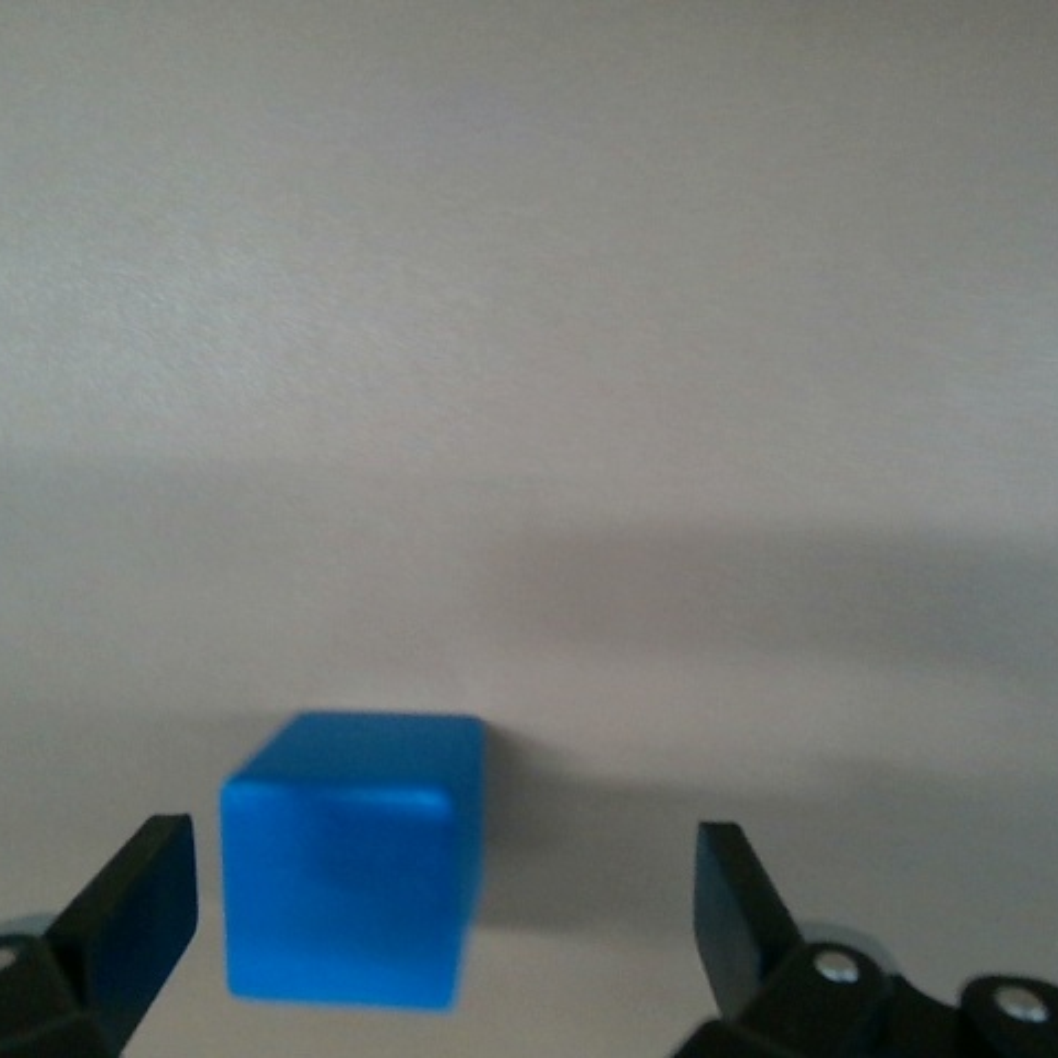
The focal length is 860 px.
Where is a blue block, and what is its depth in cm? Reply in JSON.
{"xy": [351, 880], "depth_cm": 17.2}
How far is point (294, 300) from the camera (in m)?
0.209
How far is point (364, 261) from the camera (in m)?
0.207
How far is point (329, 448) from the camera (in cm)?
21.2
